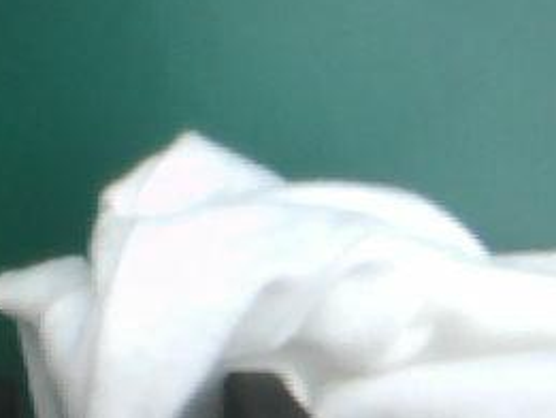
Prompt: depth of point <461, 150>
I need it in millimeters. No need to be exact.
Response: Somewhere near 145 mm.

Prompt: please estimate depth for point <525, 389>
I need it in millimeters. No need to be exact.
Response: Approximately 130 mm.

Prompt: Tell me the distance from the camera to point <395, 141>. I need it in millimeters. No need to be exact.
Response: Depth: 145 mm.

Prompt: Checking: how far is point <529, 7> from my camera right now in millimeters? No need to be exact.
Response: Estimated at 144 mm.

Prompt: What's the depth of point <510, 139> in this frame in millimeters? No need to be exact.
Response: That's 144 mm.

Prompt: is the camera less than 200 mm away from point <286, 33>
Return a boolean.
Response: True

Prompt: I'd like the distance from the camera to point <199, 7>. I need it in millimeters. No need to be exact.
Response: 144 mm or so.

